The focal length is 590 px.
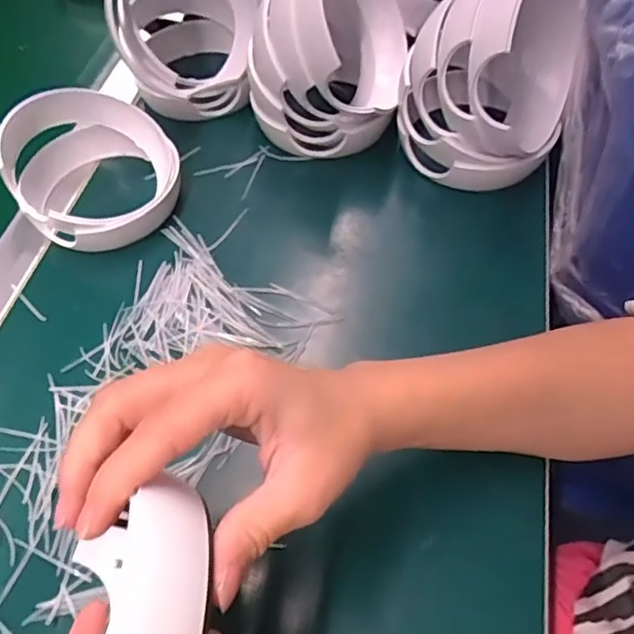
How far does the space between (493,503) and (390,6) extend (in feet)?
1.25

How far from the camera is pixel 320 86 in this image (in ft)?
1.37

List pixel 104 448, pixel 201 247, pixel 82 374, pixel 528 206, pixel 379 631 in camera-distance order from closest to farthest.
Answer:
pixel 104 448
pixel 379 631
pixel 82 374
pixel 201 247
pixel 528 206

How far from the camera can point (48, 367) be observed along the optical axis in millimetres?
364

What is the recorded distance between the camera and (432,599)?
291 millimetres

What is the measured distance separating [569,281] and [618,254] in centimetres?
4.7

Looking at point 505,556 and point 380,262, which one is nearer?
point 505,556

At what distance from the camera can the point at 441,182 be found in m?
0.45

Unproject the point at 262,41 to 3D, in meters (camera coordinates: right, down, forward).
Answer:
(-0.040, -0.194, 0.428)

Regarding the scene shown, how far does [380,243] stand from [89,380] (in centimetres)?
21.8

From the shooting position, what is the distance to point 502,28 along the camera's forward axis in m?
0.36

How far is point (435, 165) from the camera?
0.44 m

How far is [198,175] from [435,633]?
1.171ft

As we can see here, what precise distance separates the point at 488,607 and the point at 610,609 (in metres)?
0.14

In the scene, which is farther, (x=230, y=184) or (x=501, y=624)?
(x=230, y=184)

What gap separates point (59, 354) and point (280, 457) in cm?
22.3

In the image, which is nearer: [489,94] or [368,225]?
[368,225]

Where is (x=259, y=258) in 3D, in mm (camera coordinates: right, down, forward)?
(-41, -40, 412)

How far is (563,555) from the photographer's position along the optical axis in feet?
1.53

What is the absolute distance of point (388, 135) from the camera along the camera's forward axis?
1.566ft

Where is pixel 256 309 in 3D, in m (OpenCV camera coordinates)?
(-0.041, -0.004, 0.388)

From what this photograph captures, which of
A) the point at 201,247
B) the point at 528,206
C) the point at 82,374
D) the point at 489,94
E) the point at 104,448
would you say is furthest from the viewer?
the point at 489,94

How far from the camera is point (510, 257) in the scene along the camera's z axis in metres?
0.43
